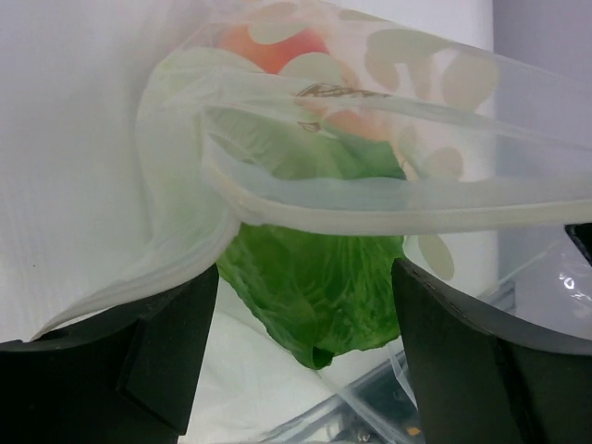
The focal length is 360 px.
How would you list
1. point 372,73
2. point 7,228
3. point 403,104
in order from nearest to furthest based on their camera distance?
point 7,228, point 372,73, point 403,104

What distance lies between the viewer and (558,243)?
53.5 centimetres

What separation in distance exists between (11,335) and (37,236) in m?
0.054

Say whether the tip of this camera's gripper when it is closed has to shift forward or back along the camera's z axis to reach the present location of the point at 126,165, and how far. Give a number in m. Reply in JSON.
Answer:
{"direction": "forward", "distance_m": 0.072}

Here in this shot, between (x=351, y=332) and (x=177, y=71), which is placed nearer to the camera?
(x=351, y=332)

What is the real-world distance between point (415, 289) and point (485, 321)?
3.3cm

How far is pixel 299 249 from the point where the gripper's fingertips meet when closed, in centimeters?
0.9

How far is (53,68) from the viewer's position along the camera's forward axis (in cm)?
19.5

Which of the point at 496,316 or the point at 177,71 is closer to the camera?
the point at 496,316

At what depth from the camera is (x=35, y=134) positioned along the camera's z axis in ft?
0.630

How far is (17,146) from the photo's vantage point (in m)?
0.188

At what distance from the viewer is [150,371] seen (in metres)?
0.087

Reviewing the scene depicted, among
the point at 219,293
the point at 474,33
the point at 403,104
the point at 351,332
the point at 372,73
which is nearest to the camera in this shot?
the point at 351,332

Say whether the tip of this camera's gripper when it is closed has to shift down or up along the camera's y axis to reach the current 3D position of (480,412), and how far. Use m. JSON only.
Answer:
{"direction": "down", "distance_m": 0.020}

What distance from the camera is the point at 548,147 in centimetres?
52.2

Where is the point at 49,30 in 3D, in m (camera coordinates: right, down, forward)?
(-0.136, -0.104, 0.193)

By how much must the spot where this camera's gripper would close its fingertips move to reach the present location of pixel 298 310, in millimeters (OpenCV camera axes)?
(-2, 18, 4)

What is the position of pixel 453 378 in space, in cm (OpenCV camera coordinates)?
(3.7, 3.8, 8.7)

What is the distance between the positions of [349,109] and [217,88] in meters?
0.136

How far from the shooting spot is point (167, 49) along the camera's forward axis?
9.16 inches

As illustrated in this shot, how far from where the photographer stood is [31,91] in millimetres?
190

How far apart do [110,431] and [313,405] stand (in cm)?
29.7

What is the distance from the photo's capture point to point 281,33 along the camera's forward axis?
28.5 cm

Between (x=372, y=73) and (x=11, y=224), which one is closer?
(x=11, y=224)

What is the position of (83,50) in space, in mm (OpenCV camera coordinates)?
(-124, -98, 204)

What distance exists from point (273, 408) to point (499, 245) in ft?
1.481

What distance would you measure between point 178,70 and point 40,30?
0.244 ft
